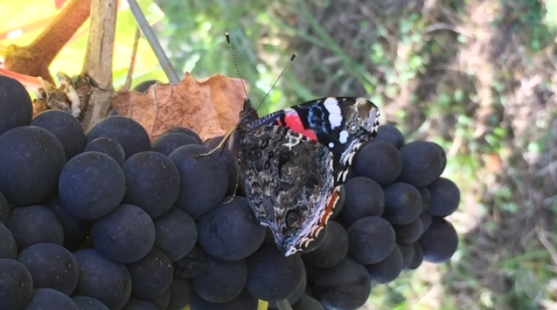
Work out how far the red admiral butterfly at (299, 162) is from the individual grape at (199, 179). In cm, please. Roughly 3 centimetres.
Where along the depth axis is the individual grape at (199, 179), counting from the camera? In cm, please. Estimated at 18 centimetres.
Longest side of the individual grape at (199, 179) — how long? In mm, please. It's 14 millimetres long.
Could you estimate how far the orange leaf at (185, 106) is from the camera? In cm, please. 22 centimetres, roughly.
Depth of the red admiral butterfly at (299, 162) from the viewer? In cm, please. That's 20 centimetres.
